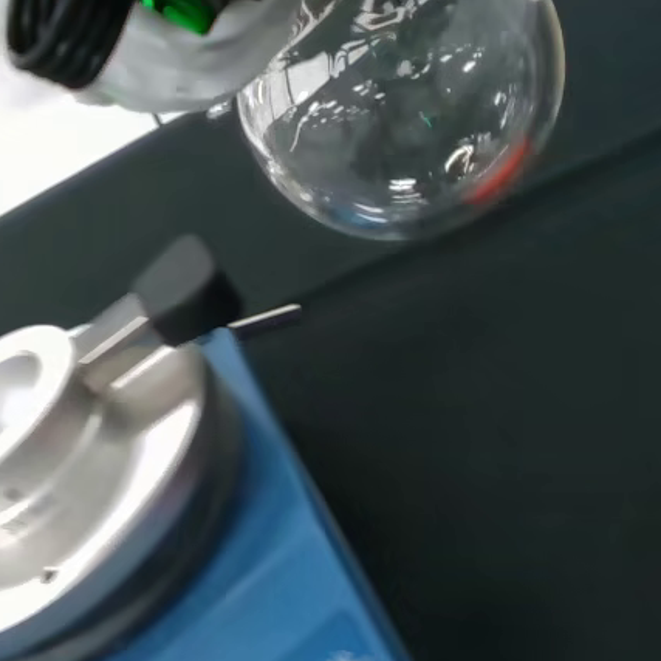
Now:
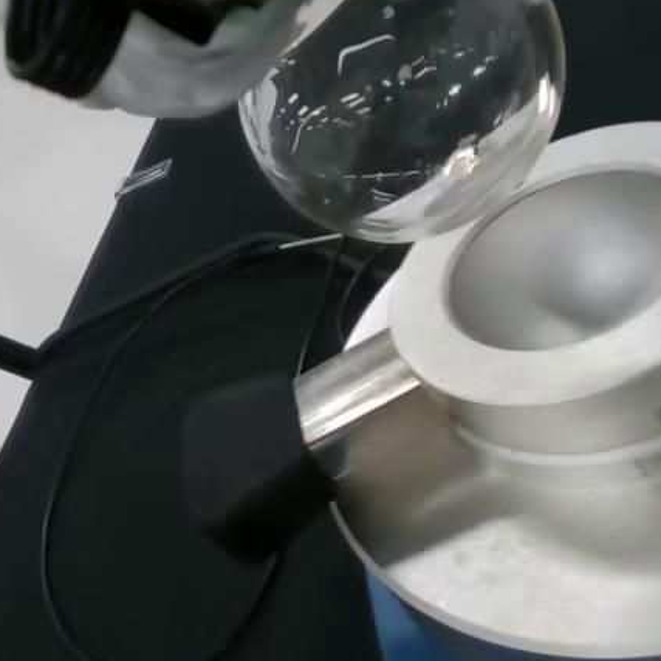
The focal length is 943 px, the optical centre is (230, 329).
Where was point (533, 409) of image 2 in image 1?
out of view
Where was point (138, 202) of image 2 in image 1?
out of view
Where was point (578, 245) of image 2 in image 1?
[6, 402]
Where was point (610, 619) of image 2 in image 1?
out of view
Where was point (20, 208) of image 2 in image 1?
out of view
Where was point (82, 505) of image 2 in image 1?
out of view
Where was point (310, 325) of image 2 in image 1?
out of view
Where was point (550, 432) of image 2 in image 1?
out of view
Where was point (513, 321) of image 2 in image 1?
out of view
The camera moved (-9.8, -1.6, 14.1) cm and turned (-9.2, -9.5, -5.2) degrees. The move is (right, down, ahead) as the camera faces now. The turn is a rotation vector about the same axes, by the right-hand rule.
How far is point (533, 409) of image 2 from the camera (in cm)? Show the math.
Same point in image 1: out of view, so can't triangulate
Depth ≈ 17.2 cm
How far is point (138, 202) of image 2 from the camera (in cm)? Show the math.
Same point in image 1: out of view, so can't triangulate
Depth ≈ 63.6 cm
